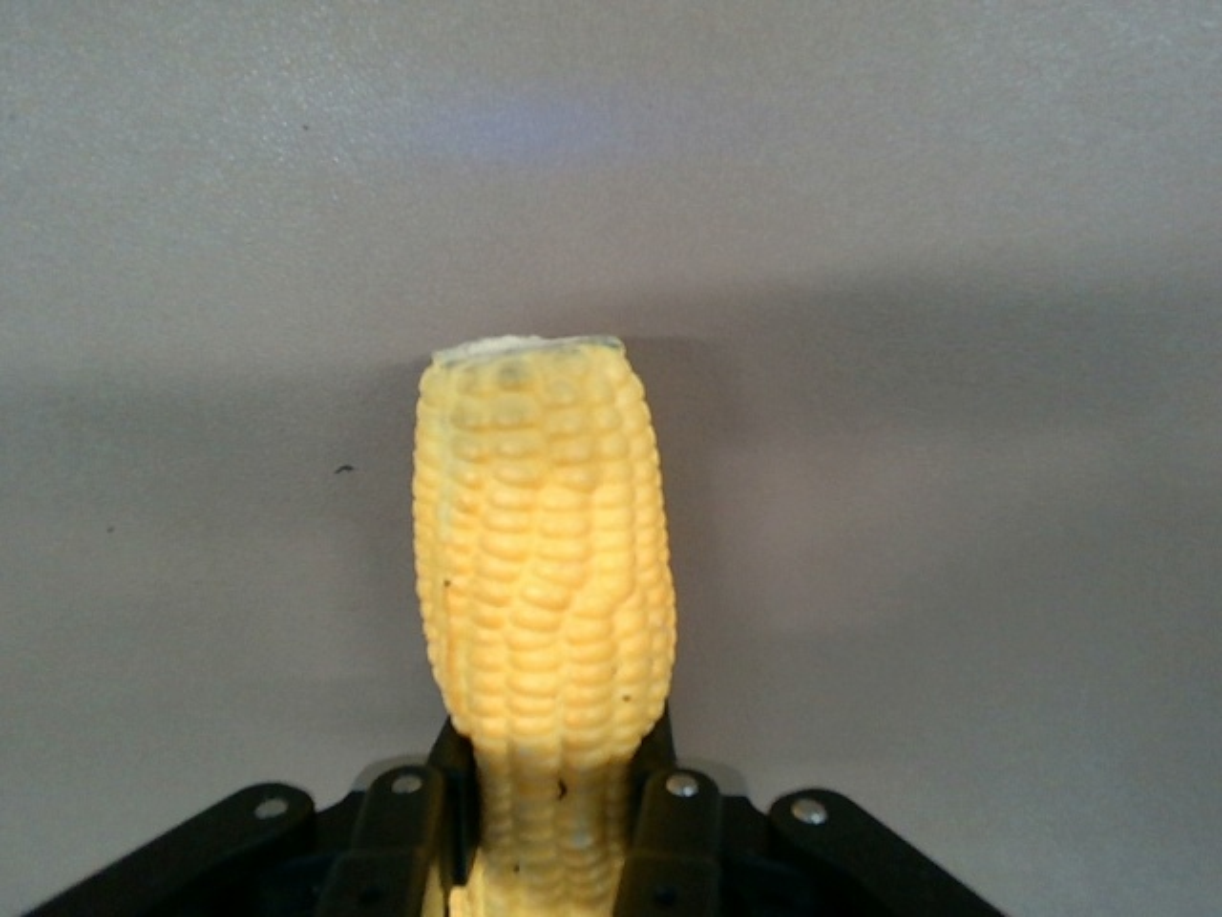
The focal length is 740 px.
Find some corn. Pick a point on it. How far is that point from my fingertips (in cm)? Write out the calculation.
Where the fingertips would meet: at (567, 730), depth ≈ 16.4 cm
Corn: at (545, 591), depth ≈ 11.8 cm
Ahead = object depth - fingertip depth = 11.8 - 16.4 = -4.6 cm
Right of the fingertips ≈ 0.0 cm
Down from the fingertips ≈ -3.9 cm
Total distance = sqrt(ahead^2 + right^2 + down^2) = sqrt((-4.6)^2 + 0.0^2 + (-3.9)^2) = 6.0 cm
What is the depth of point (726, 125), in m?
0.138
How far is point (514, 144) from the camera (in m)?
0.139
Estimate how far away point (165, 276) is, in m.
0.146
